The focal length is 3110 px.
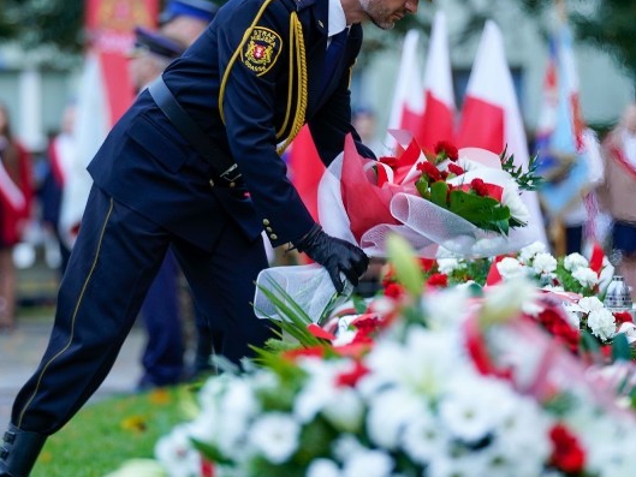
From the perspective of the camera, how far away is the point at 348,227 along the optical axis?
10.2 meters

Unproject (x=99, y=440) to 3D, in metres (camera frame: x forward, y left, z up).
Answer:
(16.07, 1.13, -1.04)

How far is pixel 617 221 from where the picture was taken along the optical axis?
2714 centimetres

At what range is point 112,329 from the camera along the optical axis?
33.5 feet

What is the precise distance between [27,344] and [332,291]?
19.4 metres

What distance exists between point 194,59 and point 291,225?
3.69 feet

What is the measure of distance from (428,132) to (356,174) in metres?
10.5

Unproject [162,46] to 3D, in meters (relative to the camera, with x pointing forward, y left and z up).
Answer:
(17.93, 0.89, 1.11)

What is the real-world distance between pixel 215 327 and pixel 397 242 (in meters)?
4.70

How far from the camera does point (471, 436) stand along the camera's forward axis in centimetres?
556

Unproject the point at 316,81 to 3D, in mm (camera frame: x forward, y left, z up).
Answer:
(10224, 4, 518)

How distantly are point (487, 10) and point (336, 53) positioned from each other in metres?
38.2

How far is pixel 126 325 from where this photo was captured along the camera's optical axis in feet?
33.8

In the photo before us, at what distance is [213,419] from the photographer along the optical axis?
6264mm

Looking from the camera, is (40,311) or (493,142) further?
(40,311)

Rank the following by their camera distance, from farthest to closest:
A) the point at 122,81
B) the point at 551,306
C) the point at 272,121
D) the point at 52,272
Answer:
the point at 52,272, the point at 122,81, the point at 272,121, the point at 551,306

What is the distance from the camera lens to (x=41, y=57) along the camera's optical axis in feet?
202

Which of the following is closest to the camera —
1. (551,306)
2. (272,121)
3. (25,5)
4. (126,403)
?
(551,306)

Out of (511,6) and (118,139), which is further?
(511,6)

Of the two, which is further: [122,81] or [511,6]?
[511,6]

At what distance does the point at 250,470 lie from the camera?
19.9ft

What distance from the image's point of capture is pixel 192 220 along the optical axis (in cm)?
1034

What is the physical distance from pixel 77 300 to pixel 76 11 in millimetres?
33705
